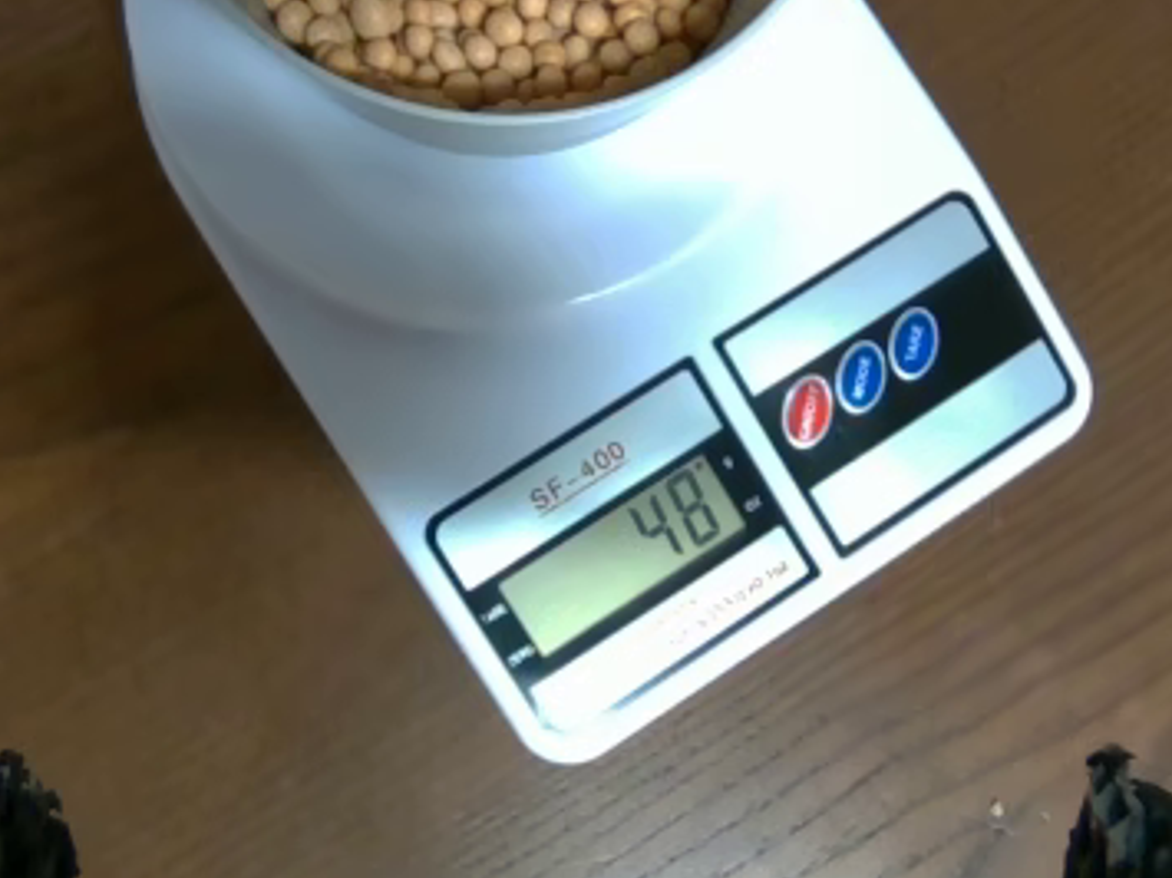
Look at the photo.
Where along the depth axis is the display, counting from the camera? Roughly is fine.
Looks like 23 centimetres.
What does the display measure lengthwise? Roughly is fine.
I'd guess 5 centimetres.
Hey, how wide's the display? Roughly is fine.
About 2 centimetres, judging by the image.
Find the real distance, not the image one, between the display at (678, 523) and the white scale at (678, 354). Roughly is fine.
It's about 4 centimetres.
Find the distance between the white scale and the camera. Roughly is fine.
23 centimetres from the camera.
